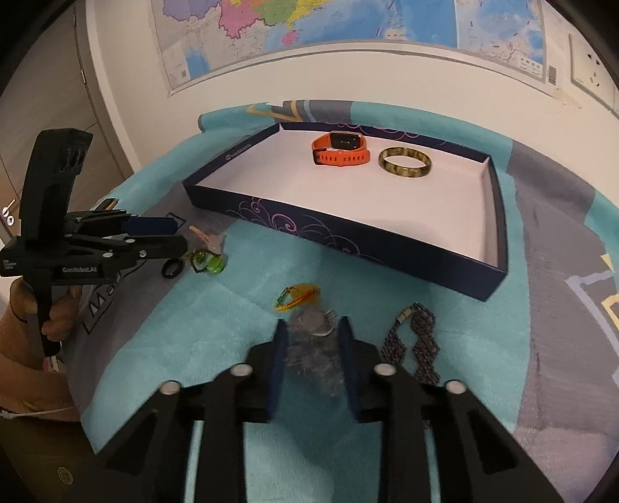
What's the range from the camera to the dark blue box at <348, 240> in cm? 15 cm
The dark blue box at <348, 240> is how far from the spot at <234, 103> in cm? 51 cm
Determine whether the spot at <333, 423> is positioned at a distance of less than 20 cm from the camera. yes
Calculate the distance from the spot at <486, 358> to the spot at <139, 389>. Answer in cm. 22 cm
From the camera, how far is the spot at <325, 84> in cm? 32 cm
